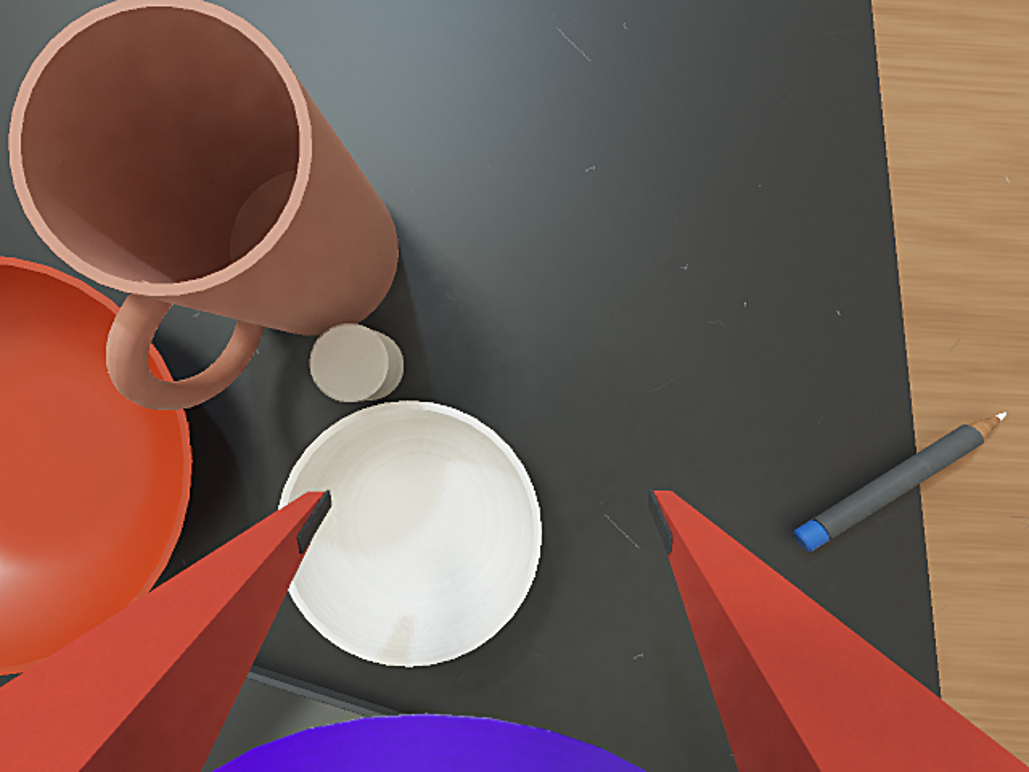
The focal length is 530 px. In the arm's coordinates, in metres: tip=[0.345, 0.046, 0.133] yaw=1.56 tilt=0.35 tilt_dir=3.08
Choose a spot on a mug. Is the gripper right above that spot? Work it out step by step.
Mug: pixel (195, 185)
Going straight down, the gripper lands at: (495, 466)
Offset right in the picture ≈ -0.113 m
Offset up in the picture ≈ 0.111 m
Picture right, in the arm's axes = (cos(yaw), sin(yaw)) = (cos(1.56), sin(1.56)) = (0.011, 1.000)
Picture up, in the arm's axes = (-sin(yaw), cos(yaw)) = (-1.000, 0.011)
Move = offset right × picture right + offset up × picture up = -0.113 × (0.011, 1.000) + 0.111 × (-1.000, 0.011) = (-0.112, -0.112) m
Goal = tip + move = (0.345, 0.046) + (-0.112, -0.112) = (0.233, -0.066) m
Distance to move = √((-0.112)² + (-0.112)²) = 0.158 m
Lined up (within 0.02 m)? 0.158 ≥ 0.02, so no
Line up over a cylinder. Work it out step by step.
Cylinder: pixel (356, 364)
Going straight down, the gripper lands at: (495, 466)
Offset right in the picture ≈ -0.053 m
Offset up in the picture ≈ 0.042 m
Picture right, in the arm's axes = (cos(yaw), sin(yaw)) = (cos(1.56), sin(1.56)) = (0.011, 1.000)
Picture up, in the arm's axes = (-sin(yaw), cos(yaw)) = (-1.000, 0.011)
Move = offset right × picture right + offset up × picture up = -0.053 × (0.011, 1.000) + 0.042 × (-1.000, 0.011) = (-0.043, -0.053) m
Goal = tip + move = (0.345, 0.046) + (-0.043, -0.053) = (0.302, -0.007) m
Distance to move = √((-0.043)² + (-0.053)²) = 0.068 m
Lined up already (within 0.02 m)? 0.068 ≥ 0.02, so no
